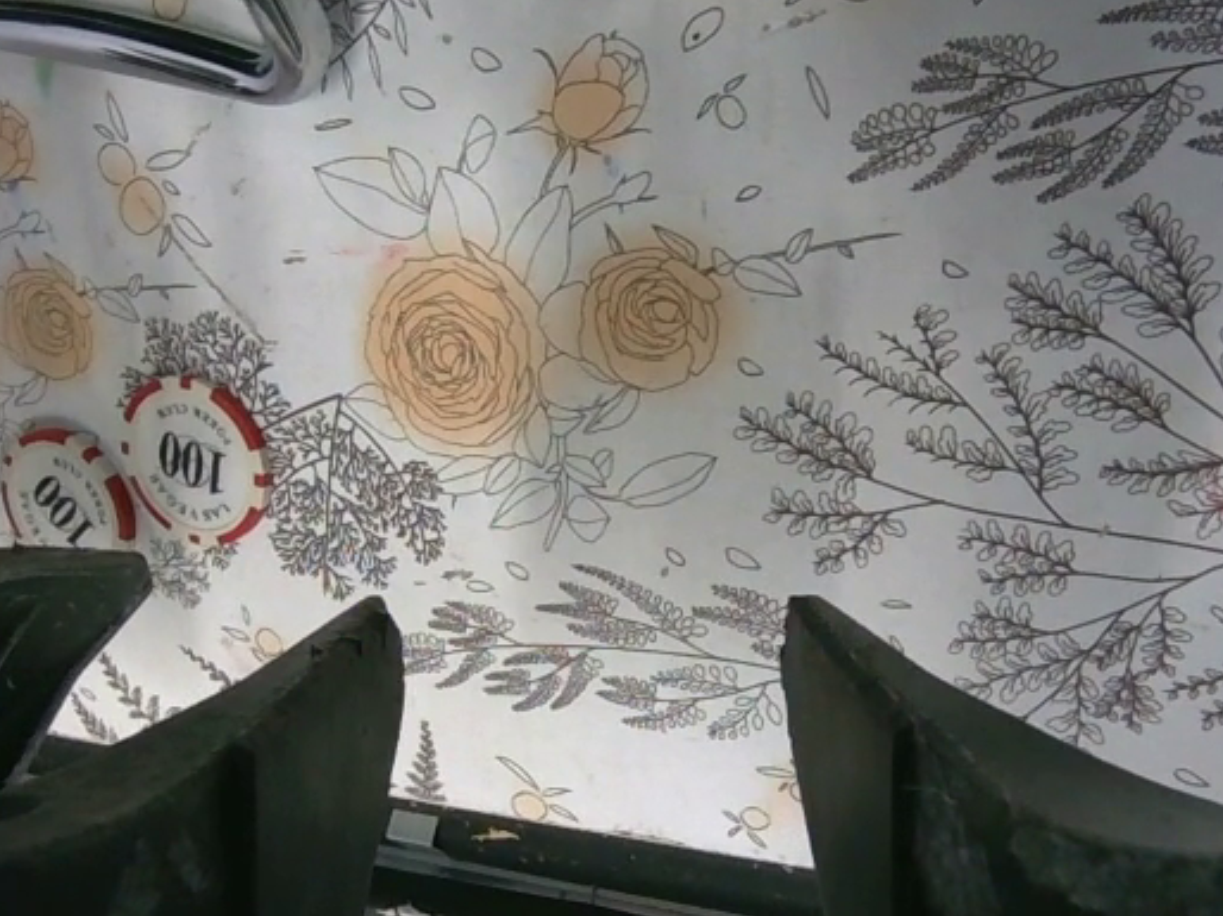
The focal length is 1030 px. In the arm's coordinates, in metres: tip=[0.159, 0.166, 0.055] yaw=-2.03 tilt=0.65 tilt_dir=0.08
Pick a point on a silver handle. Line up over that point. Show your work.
Silver handle: at (177, 60)
Going straight down, the gripper lands at: (695, 506)
Gap right in the picture ~ -0.102 m
Gap up in the picture ~ 0.081 m
Picture right, in the arm's axes = (cos(yaw), sin(yaw)) = (cos(-2.03), sin(-2.03)) = (-0.443, -0.896)
Picture up, in the arm's axes = (-sin(yaw), cos(yaw)) = (0.896, -0.443)
Move = gap right * picture right + gap up * picture up = -0.102 * (-0.443, -0.896) + 0.081 * (0.896, -0.443) = (0.118, 0.056) m
Target = tip + move = (0.159, 0.166) + (0.118, 0.056) = (0.277, 0.222) m
Length of the move = sqrt(0.118**2 + 0.056**2) = 0.131 m
Lined up already (within 0.02 m)? 0.131 >= 0.02, so no
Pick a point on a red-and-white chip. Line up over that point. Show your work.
Red-and-white chip: at (191, 446)
Going straight down, the gripper lands at: (695, 506)
Gap right in the picture ~ -0.118 m
Gap up in the picture ~ 0.001 m
Picture right, in the arm's axes = (cos(yaw), sin(yaw)) = (cos(-2.03), sin(-2.03)) = (-0.443, -0.896)
Picture up, in the arm's axes = (-sin(yaw), cos(yaw)) = (0.896, -0.443)
Move = gap right * picture right + gap up * picture up = -0.118 * (-0.443, -0.896) + 0.001 * (0.896, -0.443) = (0.053, 0.105) m
Target = tip + move = (0.159, 0.166) + (0.053, 0.105) = (0.212, 0.271) m
Length of the move = sqrt(0.053**2 + 0.105**2) = 0.118 m
Lined up already (within 0.02 m)? 0.118 >= 0.02, so no
